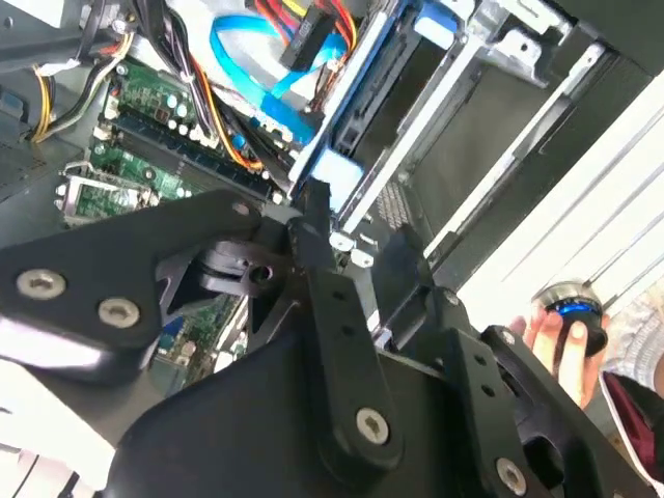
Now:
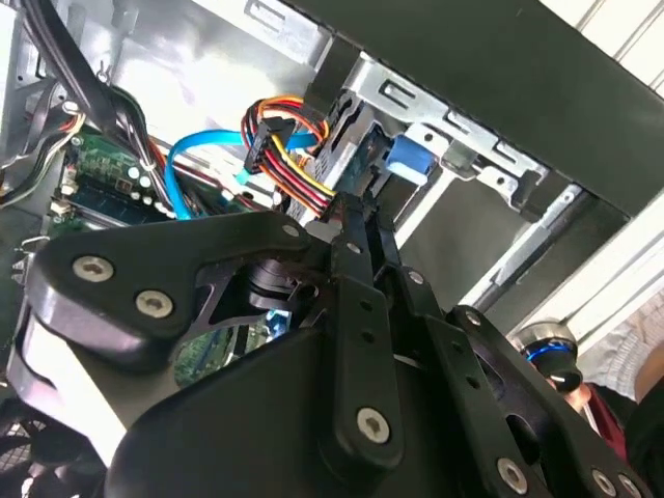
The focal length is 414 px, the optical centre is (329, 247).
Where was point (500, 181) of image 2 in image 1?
[524, 47]
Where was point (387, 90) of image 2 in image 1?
out of view
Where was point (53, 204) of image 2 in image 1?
[96, 131]
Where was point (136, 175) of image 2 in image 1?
[174, 105]
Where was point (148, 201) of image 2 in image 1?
[184, 131]
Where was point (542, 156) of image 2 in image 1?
[564, 4]
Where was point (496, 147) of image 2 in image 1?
[520, 1]
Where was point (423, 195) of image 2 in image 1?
[447, 68]
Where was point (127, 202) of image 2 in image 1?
[163, 132]
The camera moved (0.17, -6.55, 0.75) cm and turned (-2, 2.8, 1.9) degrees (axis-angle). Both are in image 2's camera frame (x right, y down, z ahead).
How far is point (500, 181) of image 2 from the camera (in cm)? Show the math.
In image 1: (524, 47)
Lens distortion: small
Corrected for the turn = (524, 47) rotated by (2, -2.8, -1.9) degrees = (496, 27)
Parallax in y = 27 - 181 = -154 px
Pixels from centre = 27 - 247 = -220 px
Depth = (focal length × move down - pixels from centre × move ahead) / parallax = (414 × (-6.55) - (-220) × 0.75) / (-154) = (-2711.7 - (-165)) / (-154) = -2546.7 / (-154) = 16.5 cm
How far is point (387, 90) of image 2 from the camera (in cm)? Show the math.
In image 1: out of view, so can't triangulate
Depth by eye ≈ 13.4 cm
